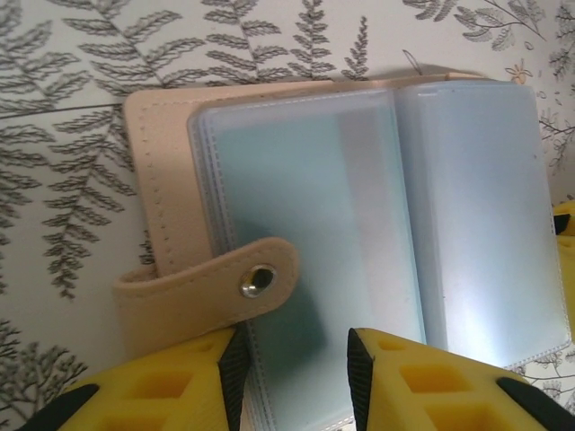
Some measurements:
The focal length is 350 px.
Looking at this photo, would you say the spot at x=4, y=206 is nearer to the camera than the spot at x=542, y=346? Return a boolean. True
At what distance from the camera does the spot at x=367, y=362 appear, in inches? About 2.9 inches.
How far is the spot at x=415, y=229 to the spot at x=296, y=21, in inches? approx 2.9 inches
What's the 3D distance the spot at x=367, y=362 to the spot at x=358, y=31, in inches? About 3.9 inches, straight-line.
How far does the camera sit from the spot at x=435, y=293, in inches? Looks like 4.5 inches.
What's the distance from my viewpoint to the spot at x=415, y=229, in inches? The spot at x=415, y=229 sits about 4.5 inches away.
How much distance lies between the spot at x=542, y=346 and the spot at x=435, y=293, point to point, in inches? ~2.0 inches
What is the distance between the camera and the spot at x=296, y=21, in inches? 4.0 inches, roughly.
